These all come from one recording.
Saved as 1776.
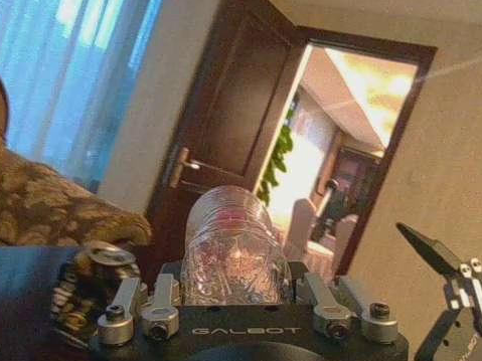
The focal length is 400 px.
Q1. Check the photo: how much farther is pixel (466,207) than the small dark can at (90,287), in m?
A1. 1.87

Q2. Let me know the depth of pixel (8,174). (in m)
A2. 1.47

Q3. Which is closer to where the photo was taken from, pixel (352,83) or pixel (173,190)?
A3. pixel (173,190)

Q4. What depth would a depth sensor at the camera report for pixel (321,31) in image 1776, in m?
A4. 2.73

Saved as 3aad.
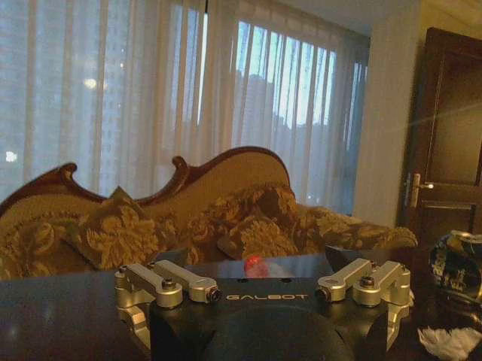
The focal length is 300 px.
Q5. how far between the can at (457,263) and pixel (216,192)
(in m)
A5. 1.38

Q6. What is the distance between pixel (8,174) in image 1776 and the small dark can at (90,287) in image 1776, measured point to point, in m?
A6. 1.29

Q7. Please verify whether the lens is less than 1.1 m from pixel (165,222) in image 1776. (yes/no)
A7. no

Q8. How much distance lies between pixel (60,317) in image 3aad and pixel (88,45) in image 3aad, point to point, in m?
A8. 2.16

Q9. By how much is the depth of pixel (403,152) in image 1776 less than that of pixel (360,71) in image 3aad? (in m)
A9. 0.69

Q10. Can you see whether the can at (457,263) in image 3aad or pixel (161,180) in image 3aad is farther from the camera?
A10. pixel (161,180) in image 3aad

